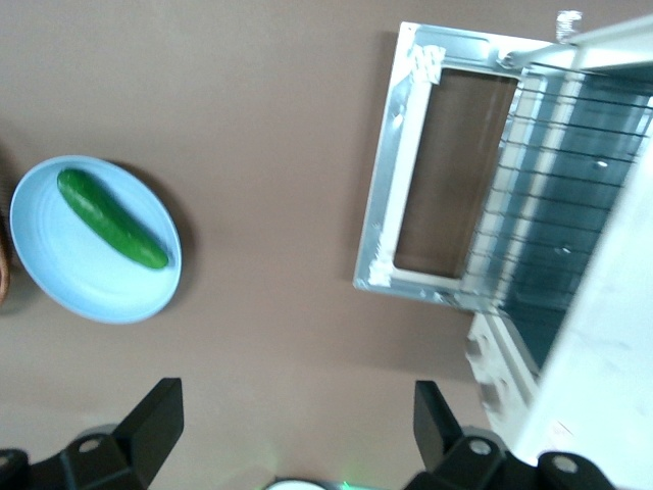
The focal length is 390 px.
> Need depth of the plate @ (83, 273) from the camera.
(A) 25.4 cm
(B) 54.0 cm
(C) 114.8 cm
(B)
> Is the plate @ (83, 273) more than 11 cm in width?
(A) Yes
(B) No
(A)
